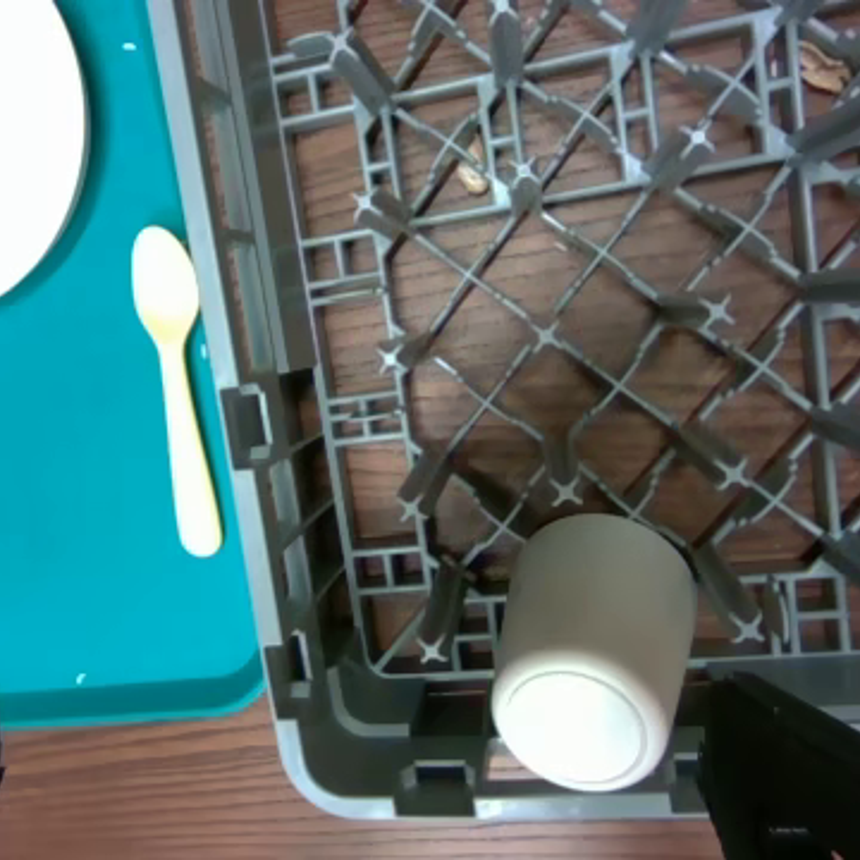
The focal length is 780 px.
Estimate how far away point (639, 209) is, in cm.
31.3
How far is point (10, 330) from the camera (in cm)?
40.0
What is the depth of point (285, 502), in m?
0.30
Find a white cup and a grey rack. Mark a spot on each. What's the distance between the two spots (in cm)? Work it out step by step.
White cup: pixel (596, 643), depth ≈ 24.8 cm
Grey rack: pixel (808, 385), depth ≈ 30.9 cm
Gap across the image ≈ 13.6 cm
Depth gap = 30.9 − 24.8 = 6.1 cm
Total distance = √(gap across the image² + depth gap²) = √(13.6² + 6.1²) = 14.9 cm
